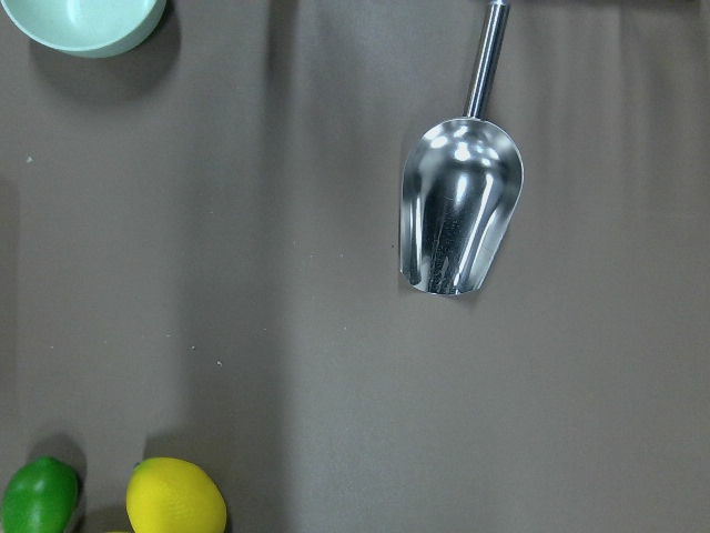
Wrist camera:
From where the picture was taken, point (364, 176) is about 18 inches away.
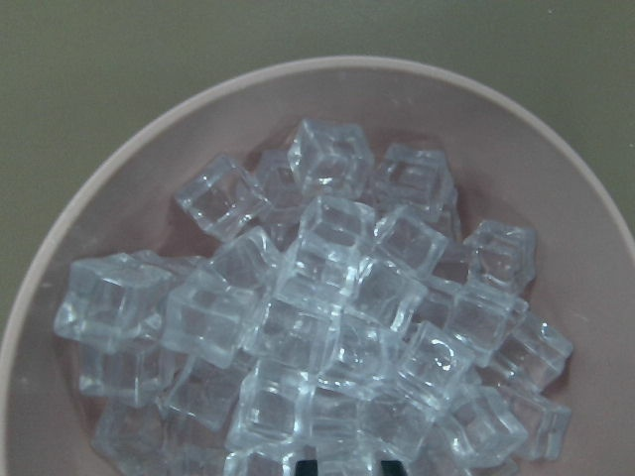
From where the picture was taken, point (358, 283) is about 6 inches away.
